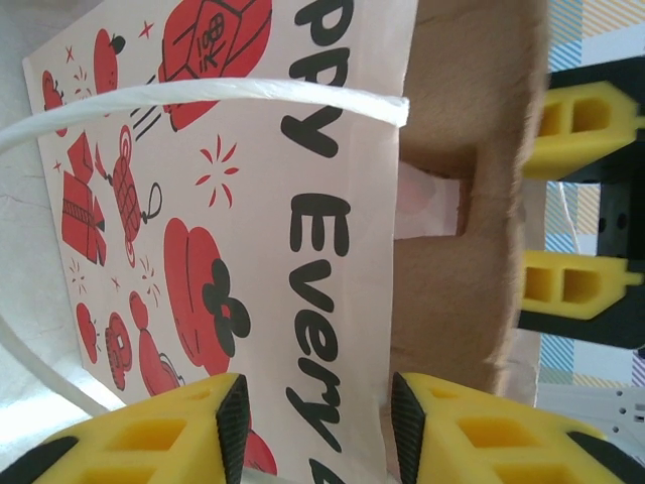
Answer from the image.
Q1. How far does point <120, 116> sit from the printed wall at <252, 252>? Answer in a sentence.
A1. It comes to 10 centimetres.

Q2. Along the viewing direction, how far away is point <120, 116>? Tell me briefly.
A2. Approximately 17 centimetres.

Q3. How far back from the lens is the printed wall at <252, 252>? Answer in a sentence.
A3. Its depth is about 12 centimetres.

Q4. Could you figure out which of point <348, 34> and point <424, 48> is farther away? Tell me briefly.
A4. Point <424, 48>, by depth.

Q5. Point <429, 249> and point <74, 276>: how much farther off is the second one? Tell me briefly.
A5. Around 14 centimetres deeper.

Q6. Now find how far point <74, 276> is from point <424, 48>. Tell me briefly.
A6. Looks like 25 centimetres.

Q7. For point <457, 75> and point <576, 371>, which is farther from the camera? Answer in a sentence.
A7. That would be point <576, 371>.

